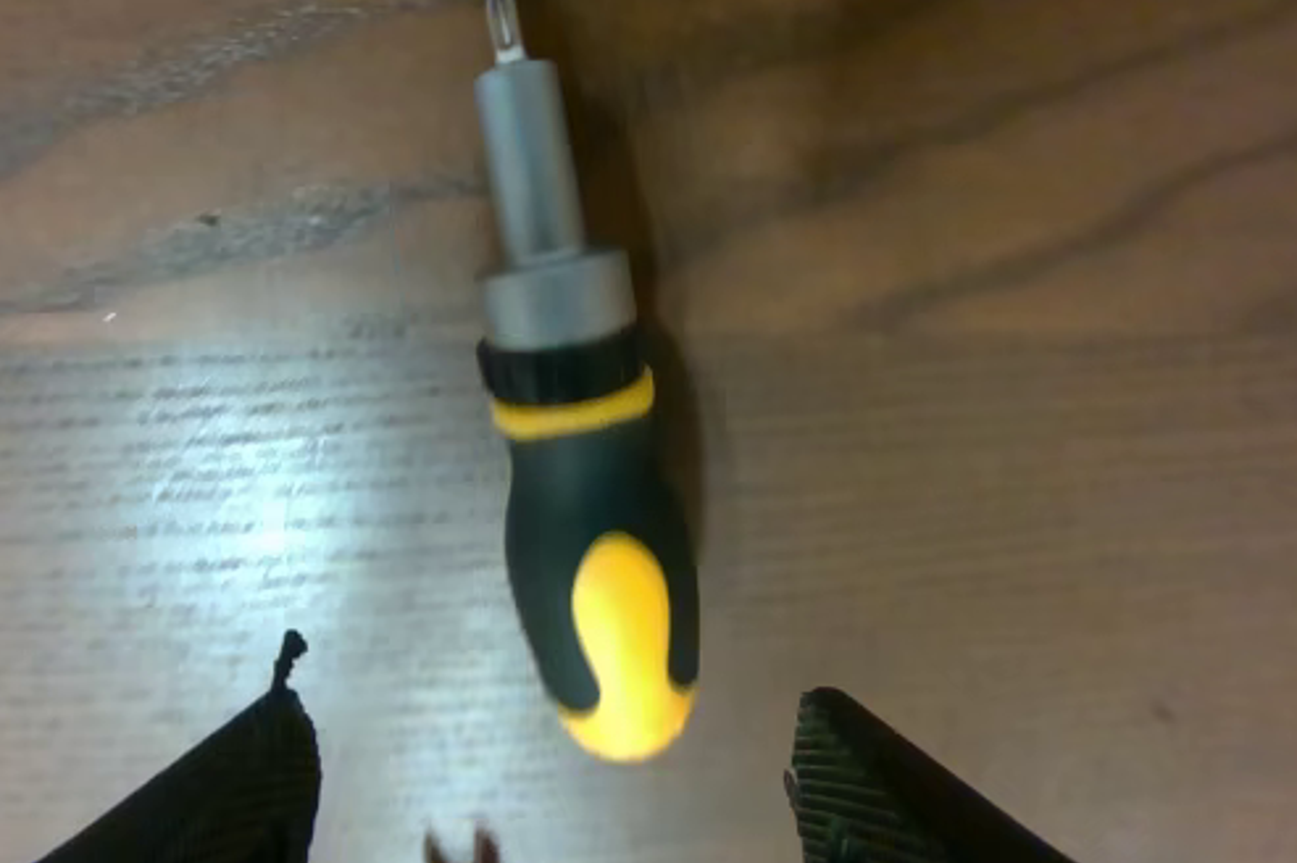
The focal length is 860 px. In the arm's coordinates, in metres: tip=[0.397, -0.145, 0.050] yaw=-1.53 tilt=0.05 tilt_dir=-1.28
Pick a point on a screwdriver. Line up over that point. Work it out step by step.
Screwdriver: pixel (601, 569)
Spot straight below the gripper: (539, 586)
Gap right in the image ≈ 0.008 m
Gap up in the image ≈ 0.004 m
Image right, in the arm's axes = (cos(yaw), sin(yaw)) = (cos(-1.53), sin(-1.53)) = (0.041, -0.999)
Image up, in the arm's axes = (-sin(yaw), cos(yaw)) = (0.999, 0.041)
Move = gap right · image right + gap up · image up = 0.008 · (0.041, -0.999) + 0.004 · (0.999, 0.041) = (0.004, -0.008) m
New position = tip + move = (0.397, -0.145) + (0.004, -0.008) = (0.401, -0.153) m
Length of the move = √(0.004² + (-0.008)²) = 0.009 m
Lined up already (within 0.02 m)? 0.009 < 0.02, so yes
